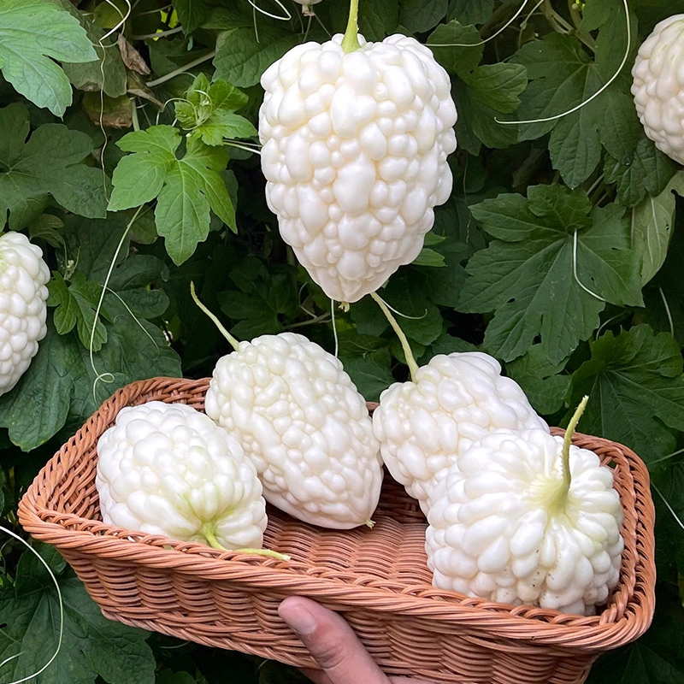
The width of the white bitter gourd in basket seen at (298, 427) is 7.1 centimeters.
Between the green stem of gourd seen at (564, 483) and the white melon behind leaves seen at (356, 156), the distance is 18.3 centimeters.
The real-world width of the green leaf seen at (548, 271) is close to 10.2 centimeters.
Width-wise, the white melon behind leaves seen at (356, 156) comes in at 8.5 centimeters.
